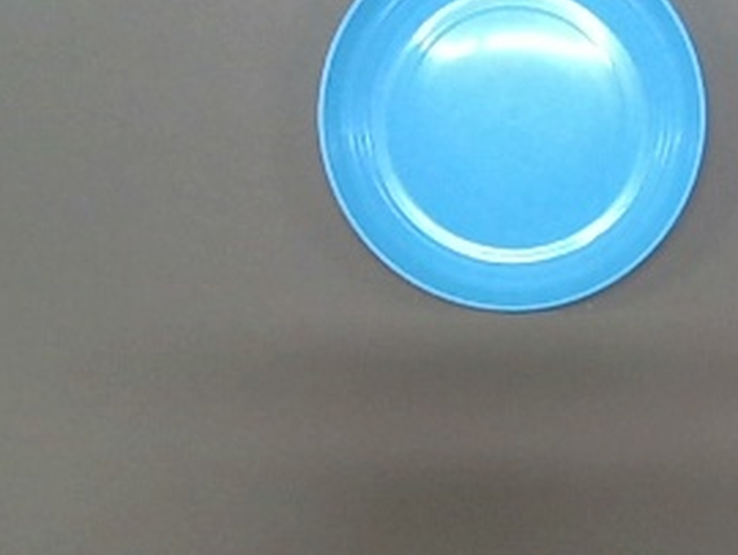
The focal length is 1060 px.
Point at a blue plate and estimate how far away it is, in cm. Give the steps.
Pixel: (512, 88)
Endpoints: (321, 117), (703, 117)
Apparent size = 703 − 321 = 382 px
Actual size ≈ 19.6 cm
Distance = focal length × actual size ÷ apparent size = 1060 × 19.6 ÷ 382 = 54.4 cm
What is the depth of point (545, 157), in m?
0.56
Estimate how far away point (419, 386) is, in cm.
58.1
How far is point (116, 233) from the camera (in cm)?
57.3
